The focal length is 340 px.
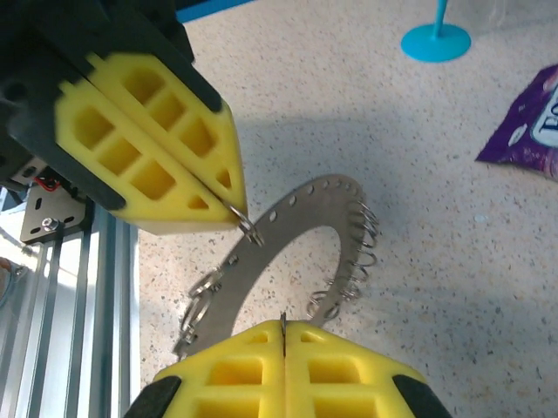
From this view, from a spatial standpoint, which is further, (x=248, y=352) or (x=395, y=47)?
(x=395, y=47)

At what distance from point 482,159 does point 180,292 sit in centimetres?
27.8

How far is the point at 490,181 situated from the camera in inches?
11.05

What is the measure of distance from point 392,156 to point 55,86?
27.3 centimetres

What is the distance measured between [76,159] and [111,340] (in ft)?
0.723

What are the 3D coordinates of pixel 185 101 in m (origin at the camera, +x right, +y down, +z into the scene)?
(-0.031, -0.036, 0.109)

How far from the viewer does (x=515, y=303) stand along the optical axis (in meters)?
0.228

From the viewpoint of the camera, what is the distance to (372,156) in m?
0.318

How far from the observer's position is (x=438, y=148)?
1.013ft

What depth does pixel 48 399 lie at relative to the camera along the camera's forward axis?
251 mm

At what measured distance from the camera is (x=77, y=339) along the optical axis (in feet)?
0.897

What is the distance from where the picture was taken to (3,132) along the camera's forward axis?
4.39 inches

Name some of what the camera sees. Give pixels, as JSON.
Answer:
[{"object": "crisp keyring", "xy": [288, 222]}]

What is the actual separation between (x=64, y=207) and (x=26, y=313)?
104 millimetres

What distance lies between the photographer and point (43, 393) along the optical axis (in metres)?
0.254

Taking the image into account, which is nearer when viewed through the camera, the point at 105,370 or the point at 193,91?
the point at 193,91

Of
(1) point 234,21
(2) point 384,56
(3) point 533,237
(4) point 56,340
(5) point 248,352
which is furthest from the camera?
(1) point 234,21

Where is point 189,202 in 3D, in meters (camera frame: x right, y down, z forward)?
(-0.029, -0.003, 0.109)
